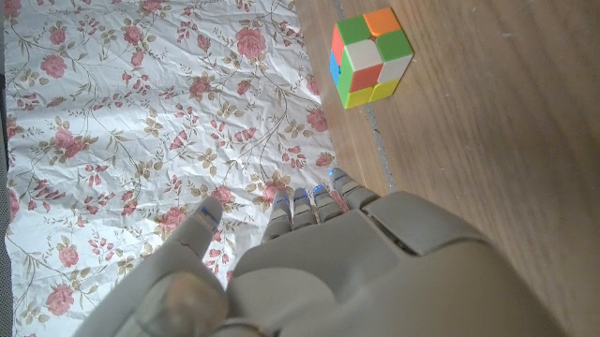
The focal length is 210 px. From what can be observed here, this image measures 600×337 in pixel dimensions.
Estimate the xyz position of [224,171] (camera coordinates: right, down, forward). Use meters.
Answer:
(-0.173, -0.003, 0.513)

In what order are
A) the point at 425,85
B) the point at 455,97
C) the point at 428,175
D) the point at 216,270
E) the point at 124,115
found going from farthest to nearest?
the point at 124,115 > the point at 216,270 > the point at 428,175 > the point at 425,85 > the point at 455,97

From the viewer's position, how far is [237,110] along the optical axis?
537 mm

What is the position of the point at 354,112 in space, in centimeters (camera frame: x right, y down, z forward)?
(9.1, -8.5, 32.1)

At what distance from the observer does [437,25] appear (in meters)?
0.137

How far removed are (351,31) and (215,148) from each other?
43.1cm

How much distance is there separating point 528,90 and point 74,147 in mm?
816

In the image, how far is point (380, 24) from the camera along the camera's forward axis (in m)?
0.172

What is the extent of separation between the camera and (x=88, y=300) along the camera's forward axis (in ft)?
1.555

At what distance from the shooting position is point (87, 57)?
57.7cm

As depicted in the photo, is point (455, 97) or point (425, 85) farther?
point (425, 85)

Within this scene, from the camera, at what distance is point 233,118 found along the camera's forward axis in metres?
0.533

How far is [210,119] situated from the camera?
1.752 ft

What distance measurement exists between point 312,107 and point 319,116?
3.0cm

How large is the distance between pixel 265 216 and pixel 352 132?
26.3cm

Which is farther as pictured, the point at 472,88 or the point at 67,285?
the point at 67,285

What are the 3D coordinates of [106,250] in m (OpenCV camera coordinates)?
(-0.441, 0.166, 0.490)

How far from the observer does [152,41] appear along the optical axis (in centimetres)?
57.6

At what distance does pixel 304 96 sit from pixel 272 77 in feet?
0.331

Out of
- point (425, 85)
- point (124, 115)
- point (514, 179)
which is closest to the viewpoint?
point (514, 179)

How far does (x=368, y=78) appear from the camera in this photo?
0.572 feet

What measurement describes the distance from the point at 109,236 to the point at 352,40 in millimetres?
622
